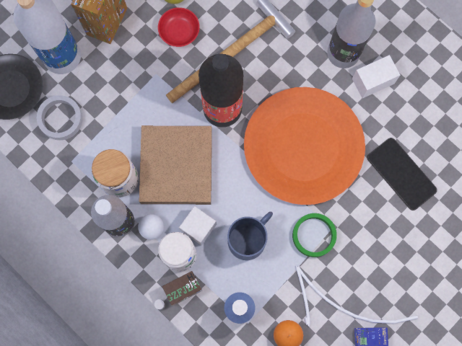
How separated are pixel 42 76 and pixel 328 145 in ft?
2.192

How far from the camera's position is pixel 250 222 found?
5.201 feet

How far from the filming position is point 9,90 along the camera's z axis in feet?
5.512

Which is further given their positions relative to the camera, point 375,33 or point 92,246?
point 92,246

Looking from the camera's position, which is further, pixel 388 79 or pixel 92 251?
pixel 92 251

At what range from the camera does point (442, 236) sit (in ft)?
5.305

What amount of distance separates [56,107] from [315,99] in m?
0.587

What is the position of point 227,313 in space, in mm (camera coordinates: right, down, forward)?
(-7, 284, 1486)

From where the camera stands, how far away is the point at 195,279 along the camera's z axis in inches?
60.97

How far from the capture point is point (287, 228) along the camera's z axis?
5.315 ft

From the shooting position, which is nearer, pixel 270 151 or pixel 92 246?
pixel 270 151

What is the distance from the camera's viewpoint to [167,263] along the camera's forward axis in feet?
4.840

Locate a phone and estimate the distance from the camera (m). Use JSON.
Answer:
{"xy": [402, 174], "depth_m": 1.636}

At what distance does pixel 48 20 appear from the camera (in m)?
1.454

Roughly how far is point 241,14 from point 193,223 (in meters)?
0.513

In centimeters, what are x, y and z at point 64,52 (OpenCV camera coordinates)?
(-35.8, -26.0, 159.0)

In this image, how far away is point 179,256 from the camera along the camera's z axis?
1461 millimetres

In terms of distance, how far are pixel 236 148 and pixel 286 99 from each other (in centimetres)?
15.9
